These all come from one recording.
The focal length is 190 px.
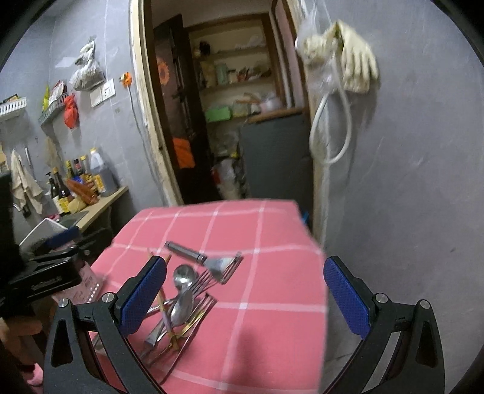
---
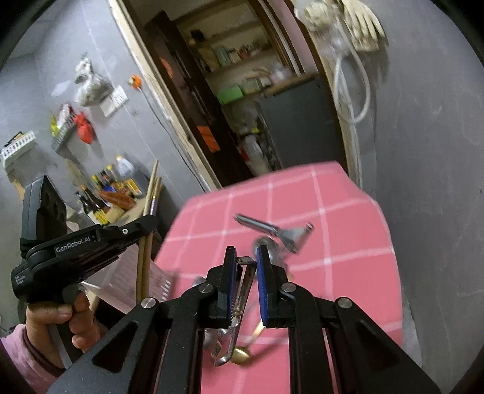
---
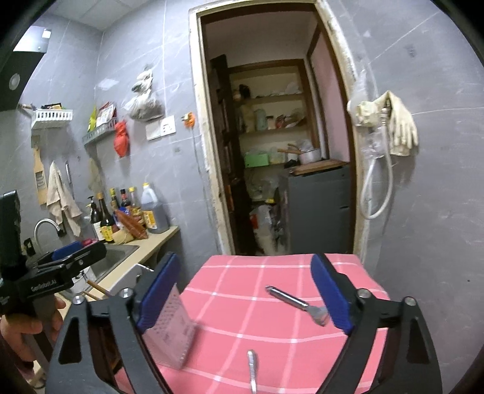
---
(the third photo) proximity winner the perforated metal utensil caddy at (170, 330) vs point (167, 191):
The perforated metal utensil caddy at (170, 330)
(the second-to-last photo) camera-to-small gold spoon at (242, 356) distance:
18 cm
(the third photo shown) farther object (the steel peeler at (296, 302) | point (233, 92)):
Point (233, 92)
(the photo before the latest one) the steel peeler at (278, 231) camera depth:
32 cm
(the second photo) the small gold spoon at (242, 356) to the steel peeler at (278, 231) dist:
21 cm
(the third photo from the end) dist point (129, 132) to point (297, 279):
86 cm
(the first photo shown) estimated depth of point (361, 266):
66 cm
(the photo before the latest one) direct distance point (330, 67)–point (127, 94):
88 cm
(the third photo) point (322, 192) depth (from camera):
114 cm
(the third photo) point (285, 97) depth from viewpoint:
185 cm
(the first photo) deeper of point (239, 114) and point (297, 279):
Point (239, 114)
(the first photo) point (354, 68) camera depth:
35 cm
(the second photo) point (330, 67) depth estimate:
53 cm
